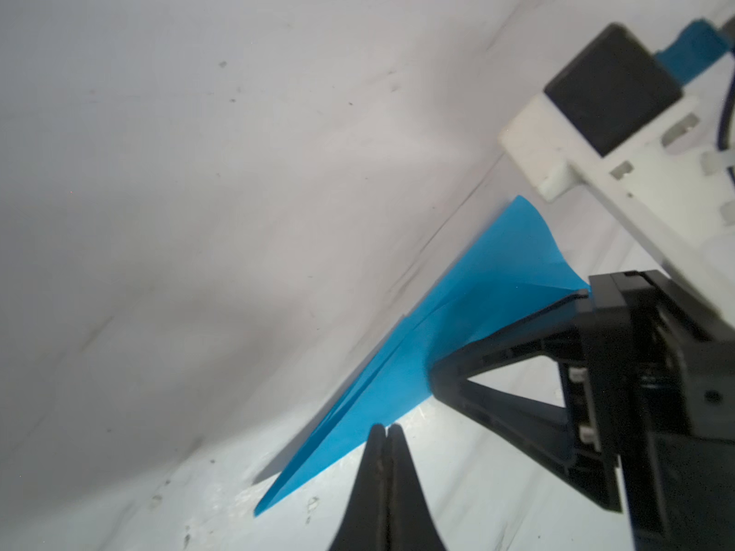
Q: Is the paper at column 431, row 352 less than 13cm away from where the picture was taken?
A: No.
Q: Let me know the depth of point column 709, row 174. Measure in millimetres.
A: 90mm or so.
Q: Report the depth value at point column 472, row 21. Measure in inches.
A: Roughly 6.9in.
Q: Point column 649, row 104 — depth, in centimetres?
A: About 8.4cm.
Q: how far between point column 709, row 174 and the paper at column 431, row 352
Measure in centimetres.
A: approx 12.3cm
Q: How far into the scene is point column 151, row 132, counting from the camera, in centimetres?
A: I'd estimate 12.0cm.
